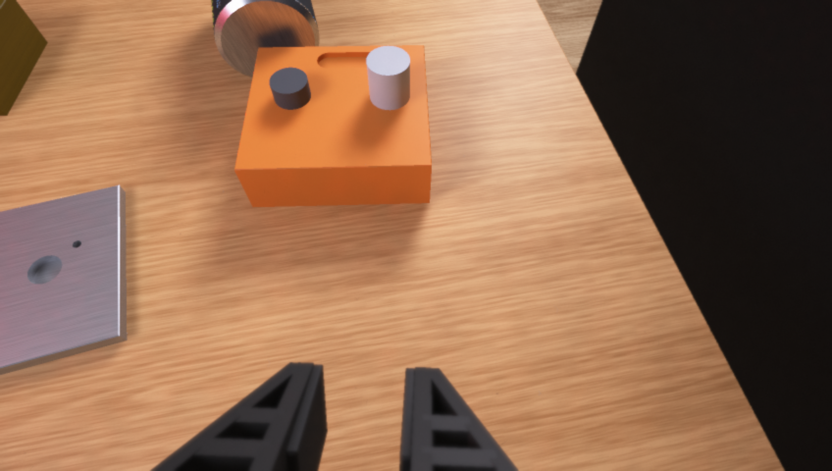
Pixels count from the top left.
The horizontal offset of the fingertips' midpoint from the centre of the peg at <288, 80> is 9.2 in.
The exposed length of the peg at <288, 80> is 0.5 in.
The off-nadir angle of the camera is 31 deg.
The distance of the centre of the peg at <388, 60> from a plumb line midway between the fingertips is 8.8 in.
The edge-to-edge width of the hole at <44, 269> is 0.8 in.
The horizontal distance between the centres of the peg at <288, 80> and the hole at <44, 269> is 7.1 in.
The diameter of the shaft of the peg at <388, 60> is 1.1 in.
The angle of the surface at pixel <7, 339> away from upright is 90 deg.
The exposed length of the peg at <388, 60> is 1.1 in.
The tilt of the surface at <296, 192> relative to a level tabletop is 90 deg.
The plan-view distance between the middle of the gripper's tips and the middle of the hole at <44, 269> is 9.3 in.
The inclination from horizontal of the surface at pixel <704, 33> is 90 deg.
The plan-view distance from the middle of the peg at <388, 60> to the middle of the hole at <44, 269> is 9.2 in.
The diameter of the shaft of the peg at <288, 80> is 1.0 in.
